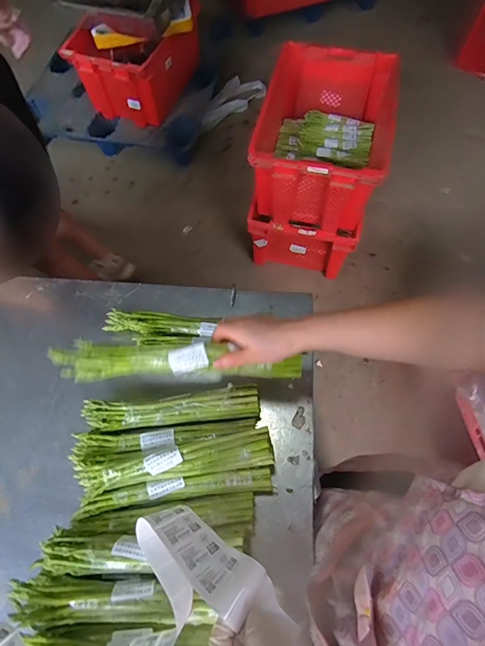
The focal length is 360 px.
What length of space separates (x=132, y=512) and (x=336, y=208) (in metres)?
1.031

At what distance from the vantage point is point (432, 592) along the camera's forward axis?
21.7 centimetres

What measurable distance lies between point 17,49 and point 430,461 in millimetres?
1705

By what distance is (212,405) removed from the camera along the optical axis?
54.5 cm

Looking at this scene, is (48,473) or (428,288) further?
(428,288)

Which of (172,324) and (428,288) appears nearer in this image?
(172,324)

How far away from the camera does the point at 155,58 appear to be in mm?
1548

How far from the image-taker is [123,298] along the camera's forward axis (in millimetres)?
667

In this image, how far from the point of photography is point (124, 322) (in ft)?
2.015

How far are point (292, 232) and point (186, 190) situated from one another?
2.034 feet

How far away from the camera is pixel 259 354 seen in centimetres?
46.3

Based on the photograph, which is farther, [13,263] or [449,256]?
[449,256]

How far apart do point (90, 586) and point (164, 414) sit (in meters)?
0.222

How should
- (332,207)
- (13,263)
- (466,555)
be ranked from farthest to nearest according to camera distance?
(332,207)
(13,263)
(466,555)

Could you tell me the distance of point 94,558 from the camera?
444 mm

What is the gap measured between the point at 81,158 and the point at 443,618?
2066 mm

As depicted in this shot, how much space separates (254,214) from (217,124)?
0.878 metres

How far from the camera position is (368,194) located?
3.485ft

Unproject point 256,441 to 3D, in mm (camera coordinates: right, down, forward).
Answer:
(18, 159, 487)

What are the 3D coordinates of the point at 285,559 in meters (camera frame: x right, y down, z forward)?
(0.059, 0.323, 0.496)

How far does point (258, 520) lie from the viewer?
0.515 metres

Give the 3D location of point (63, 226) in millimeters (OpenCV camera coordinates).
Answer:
(-636, -342, 1292)

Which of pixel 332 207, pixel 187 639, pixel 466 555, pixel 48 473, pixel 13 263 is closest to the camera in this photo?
pixel 466 555
